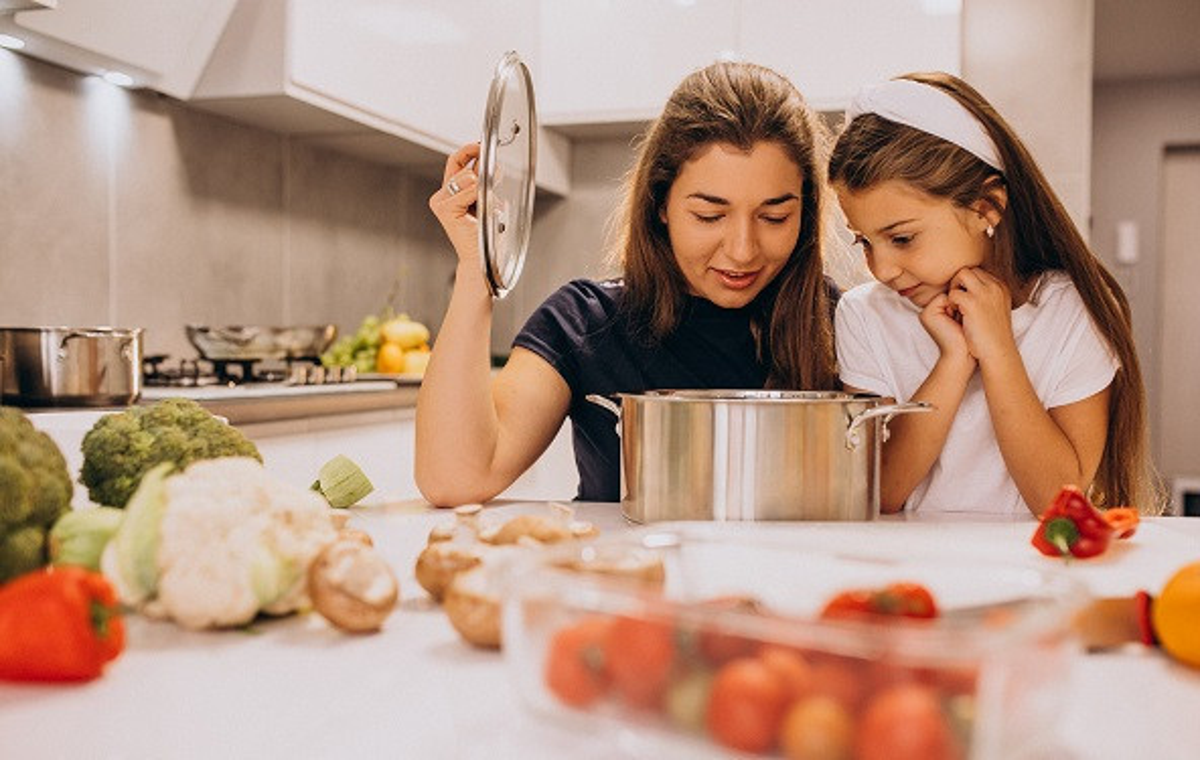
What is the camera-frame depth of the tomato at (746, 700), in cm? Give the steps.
Edge pixels: (748, 658), (748, 752)
True size across the line of sight ≈ 3.6 cm
Apparent size = 752 − 658 = 94 px
Focal length ≈ 1060 px
Depth = focal length × true size ÷ apparent size = 1060 × 3.6 ÷ 94 = 40.6 cm
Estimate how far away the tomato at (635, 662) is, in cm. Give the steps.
Edge pixels: (639, 617), (639, 708)
True size across the line of sight ≈ 3.7 cm
Apparent size = 708 − 617 = 91 px
Depth = focal length × true size ÷ apparent size = 1060 × 3.7 ÷ 91 = 43.1 cm
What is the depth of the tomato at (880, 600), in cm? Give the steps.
Edge pixels: (822, 608), (939, 608)
True size across the line of sight ≈ 5.7 cm
Apparent size = 939 − 822 = 117 px
Depth = focal length × true size ÷ apparent size = 1060 × 5.7 ÷ 117 = 51.6 cm
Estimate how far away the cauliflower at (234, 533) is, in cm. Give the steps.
Edge pixels: (109, 542), (331, 542)
True size across the line of sight ≈ 12.9 cm
Apparent size = 331 − 109 = 222 px
Depth = focal length × true size ÷ apparent size = 1060 × 12.9 ÷ 222 = 61.6 cm
